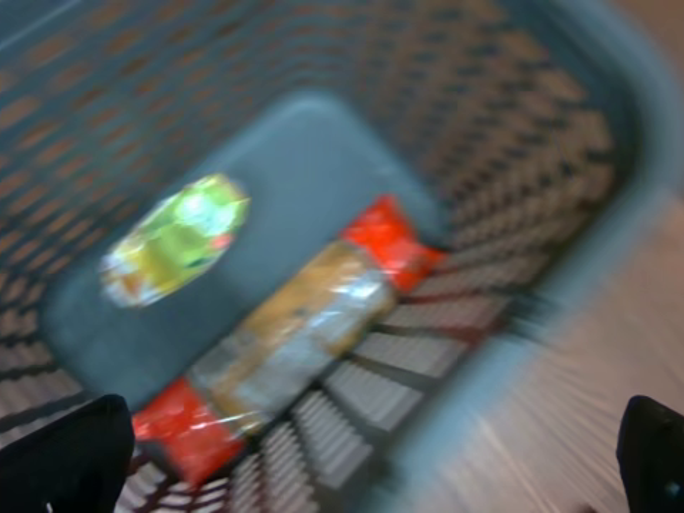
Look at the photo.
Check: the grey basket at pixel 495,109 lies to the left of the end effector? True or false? False.
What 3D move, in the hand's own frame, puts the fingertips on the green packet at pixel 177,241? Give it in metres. Left by 0.16 metres, down by 0.09 metres, forward by 0.29 metres.
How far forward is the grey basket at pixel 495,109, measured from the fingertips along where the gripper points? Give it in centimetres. 28 centimetres.
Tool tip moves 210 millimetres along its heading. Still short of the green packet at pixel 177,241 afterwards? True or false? True.
